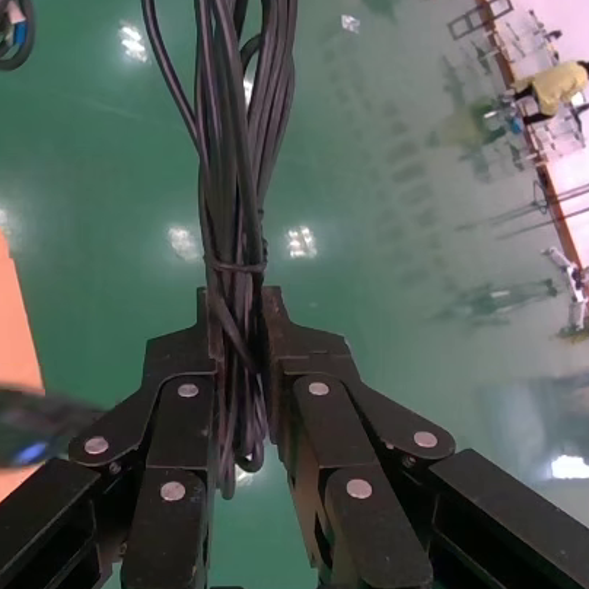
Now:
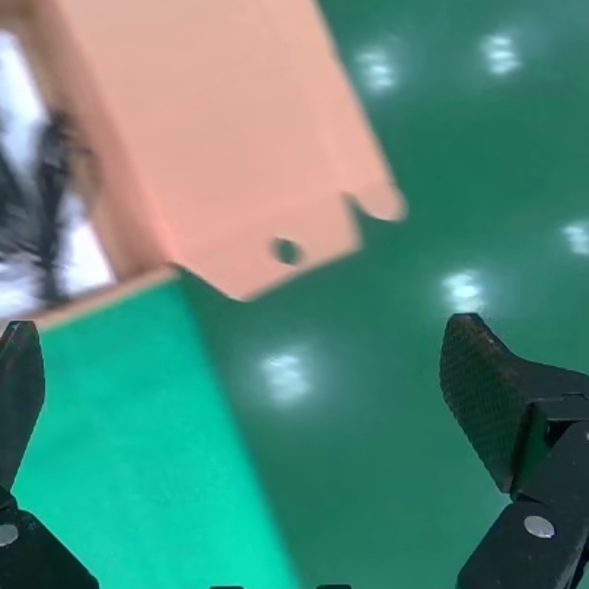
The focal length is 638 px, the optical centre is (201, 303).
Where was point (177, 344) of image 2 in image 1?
out of view
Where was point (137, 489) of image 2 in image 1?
out of view
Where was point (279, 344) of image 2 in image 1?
out of view
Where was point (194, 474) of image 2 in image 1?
out of view
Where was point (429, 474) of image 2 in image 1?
out of view
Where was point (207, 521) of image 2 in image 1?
out of view
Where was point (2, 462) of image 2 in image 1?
on the gripper
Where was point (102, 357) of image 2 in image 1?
out of view
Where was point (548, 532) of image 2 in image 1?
on the gripper
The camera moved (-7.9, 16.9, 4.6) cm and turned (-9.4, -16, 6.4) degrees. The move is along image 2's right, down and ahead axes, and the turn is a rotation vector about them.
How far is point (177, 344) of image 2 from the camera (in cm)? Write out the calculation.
Same point in image 1: out of view, so can't triangulate
Estimated depth ≈ 50.4 cm
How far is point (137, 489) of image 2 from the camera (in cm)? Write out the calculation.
Same point in image 1: out of view, so can't triangulate
Estimated depth ≈ 45.9 cm
